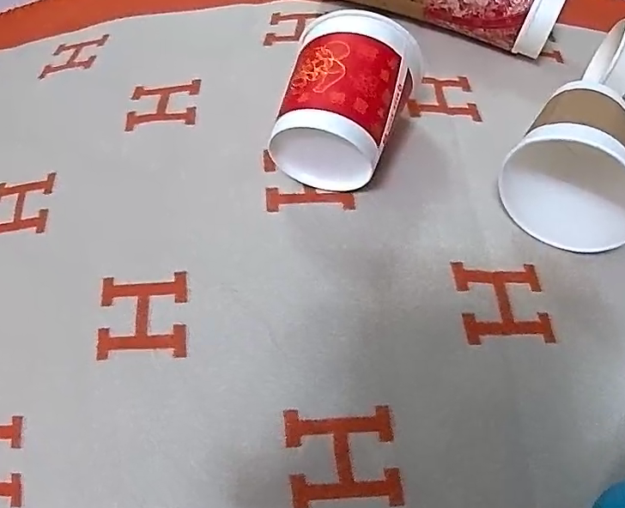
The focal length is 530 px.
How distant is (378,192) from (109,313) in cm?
15.4

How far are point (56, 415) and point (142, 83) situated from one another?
0.753 feet

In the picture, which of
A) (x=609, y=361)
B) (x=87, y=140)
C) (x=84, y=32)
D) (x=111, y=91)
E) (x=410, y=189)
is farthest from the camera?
(x=84, y=32)

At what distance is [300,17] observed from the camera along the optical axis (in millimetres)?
384

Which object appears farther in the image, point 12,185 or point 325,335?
point 12,185

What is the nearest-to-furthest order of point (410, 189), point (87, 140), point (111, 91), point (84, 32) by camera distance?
point (410, 189)
point (87, 140)
point (111, 91)
point (84, 32)

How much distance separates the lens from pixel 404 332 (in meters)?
0.243

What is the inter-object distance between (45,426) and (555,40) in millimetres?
443

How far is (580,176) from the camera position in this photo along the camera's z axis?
238 mm

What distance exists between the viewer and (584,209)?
24.9cm

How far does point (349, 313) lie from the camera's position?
248 millimetres

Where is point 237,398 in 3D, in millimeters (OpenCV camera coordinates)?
(-34, 63, 227)

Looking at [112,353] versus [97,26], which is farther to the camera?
[97,26]

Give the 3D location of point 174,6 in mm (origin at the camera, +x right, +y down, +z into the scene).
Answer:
(-119, -214, 404)

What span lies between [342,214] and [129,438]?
0.154 m

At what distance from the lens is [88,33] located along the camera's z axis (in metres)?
0.394

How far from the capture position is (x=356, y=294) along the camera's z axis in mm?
254

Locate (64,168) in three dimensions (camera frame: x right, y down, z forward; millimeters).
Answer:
(-156, -61, 308)

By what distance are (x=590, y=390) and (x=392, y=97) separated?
0.177 m

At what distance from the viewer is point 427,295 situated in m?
0.253

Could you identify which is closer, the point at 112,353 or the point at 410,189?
the point at 112,353

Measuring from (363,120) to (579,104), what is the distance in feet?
0.385

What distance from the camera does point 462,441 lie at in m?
0.214
